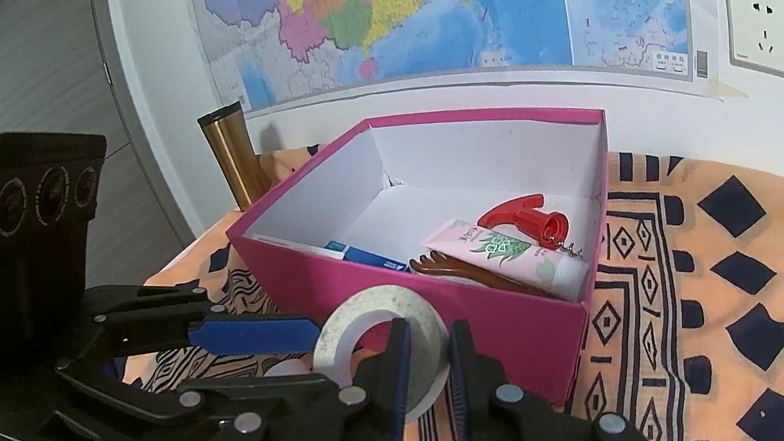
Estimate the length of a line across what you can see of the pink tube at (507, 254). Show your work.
Real size ≈ 3.3 cm
Opposite edges: (500, 274), (514, 237)
Size in pixels = √((514 - 500)² + (274 - 237)²) = 40 px
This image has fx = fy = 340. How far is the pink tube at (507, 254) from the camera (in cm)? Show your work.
Distance = focal length × real size / size in pixels = 340 × 3.3 / 40 = 28.1 cm
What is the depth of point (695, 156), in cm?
27.1
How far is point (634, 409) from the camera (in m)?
0.168
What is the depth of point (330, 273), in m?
0.204
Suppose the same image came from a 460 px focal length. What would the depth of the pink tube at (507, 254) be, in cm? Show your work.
Distance = focal length × real size / size in pixels = 460 × 3.3 / 40 = 38.0 cm
